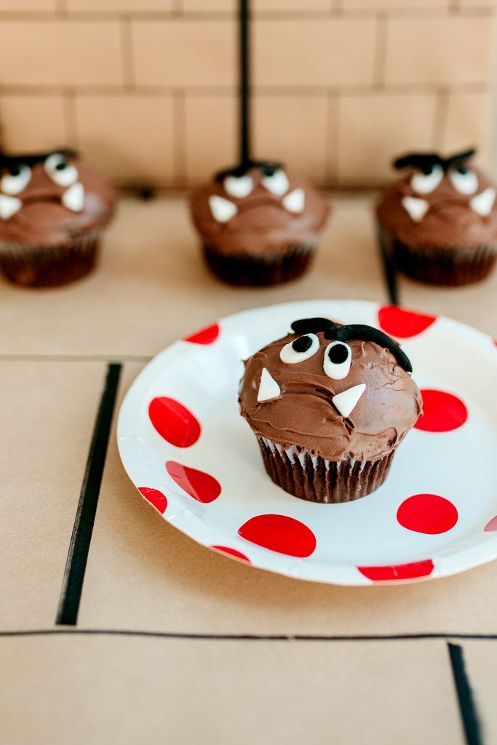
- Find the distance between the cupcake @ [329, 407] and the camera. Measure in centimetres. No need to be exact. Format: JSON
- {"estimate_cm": 42}
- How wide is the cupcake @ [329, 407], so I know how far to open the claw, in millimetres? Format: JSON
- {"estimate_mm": 69}
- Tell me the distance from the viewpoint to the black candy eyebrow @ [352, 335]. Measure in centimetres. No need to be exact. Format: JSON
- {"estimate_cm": 44}
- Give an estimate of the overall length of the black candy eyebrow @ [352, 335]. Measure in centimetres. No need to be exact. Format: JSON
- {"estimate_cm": 5}
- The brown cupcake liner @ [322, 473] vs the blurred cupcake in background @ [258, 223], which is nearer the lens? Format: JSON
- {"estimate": "brown cupcake liner"}
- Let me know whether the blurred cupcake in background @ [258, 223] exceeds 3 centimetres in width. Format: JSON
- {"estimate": true}
